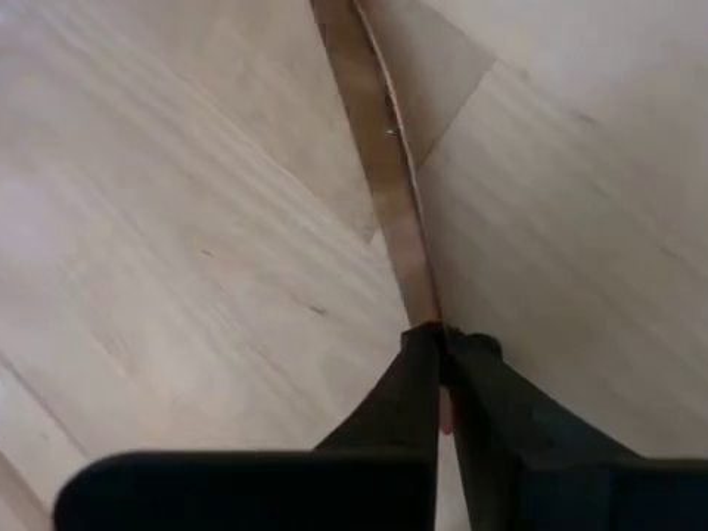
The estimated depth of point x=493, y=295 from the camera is 0.085 metres.
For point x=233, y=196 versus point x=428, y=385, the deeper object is point x=233, y=196.
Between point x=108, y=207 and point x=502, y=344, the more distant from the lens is point x=108, y=207.
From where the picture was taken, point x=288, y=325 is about 0.107 metres away.
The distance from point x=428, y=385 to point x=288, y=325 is 0.041 metres.
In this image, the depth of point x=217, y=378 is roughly 0.120 metres.
